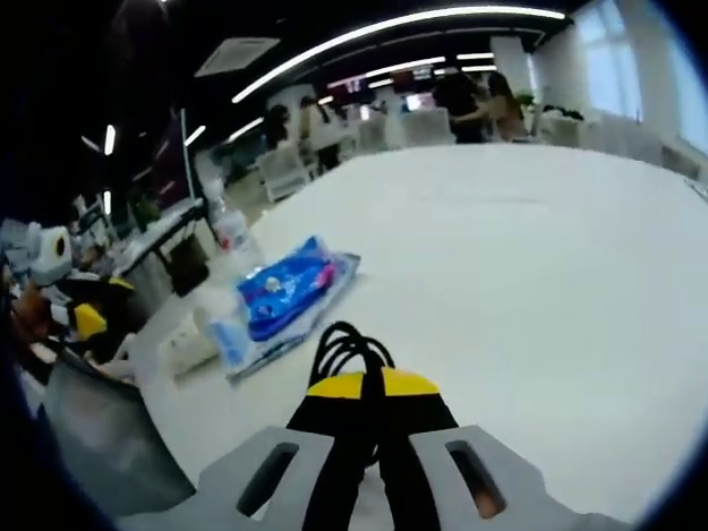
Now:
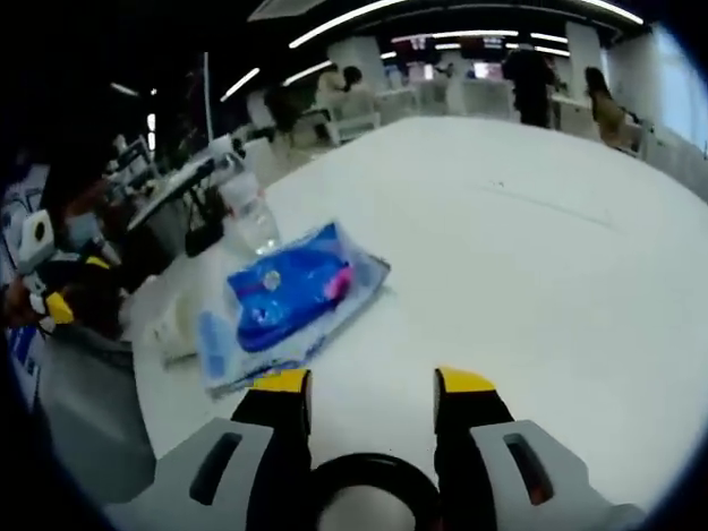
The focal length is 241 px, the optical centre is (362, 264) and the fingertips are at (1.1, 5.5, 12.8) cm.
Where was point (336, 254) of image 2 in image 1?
[319, 257]
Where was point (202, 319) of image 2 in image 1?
[214, 327]
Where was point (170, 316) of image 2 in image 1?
[188, 324]
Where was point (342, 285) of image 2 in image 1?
[328, 275]
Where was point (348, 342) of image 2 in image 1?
[338, 316]
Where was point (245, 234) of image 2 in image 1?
[238, 262]
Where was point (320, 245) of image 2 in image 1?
[305, 253]
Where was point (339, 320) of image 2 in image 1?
[328, 300]
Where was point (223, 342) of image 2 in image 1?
[237, 339]
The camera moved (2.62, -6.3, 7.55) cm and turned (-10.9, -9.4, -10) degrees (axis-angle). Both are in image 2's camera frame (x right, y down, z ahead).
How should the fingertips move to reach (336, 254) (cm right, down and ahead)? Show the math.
In image 1: (319, 257)
Lens distortion: small
Without the rotation = (319, 257) rotated by (10.9, 9.4, 10) degrees = (364, 207)
Shift in y = 207 - 254 = -47 px
Pixels from centre = 207 - 264 = -57 px
Depth = (focal length * move down - pixels from centre * move ahead) / shift = (241 * (-6.3) - (-57) * 7.55) / (-47) = (-1518.3 - (-430.35)) / (-47) = -1087.95 / (-47) = 23.1 cm
Right of the camera = (x - centre x) * depth / focal length = (336 - 362) * 23.1 / 241 = -2.5 cm
Down from the camera = (y - centre y) * depth / focal length = (254 - 264) * 23.1 / 241 = -1.0 cm
Offset = (right, down, depth) - fingertips = (-2.5, -1.0, 23.1) - (1.1, 5.5, 12.8) = (-3.6, -6.5, 10.3) cm
Between the fingers? no
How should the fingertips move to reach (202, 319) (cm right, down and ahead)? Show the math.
In image 1: (214, 327)
Lens distortion: too large to triangulate
Depth by eye ≈ 21.0 cm
Right of the camera ≈ -17.1 cm
Down from the camera ≈ 5.9 cm
Offset = (right, down, depth) - fingertips = (-17.1, 5.9, 21.0) - (1.1, 5.5, 12.8) = (-18.2, 0.4, 8.2) cm
Between the fingers? no
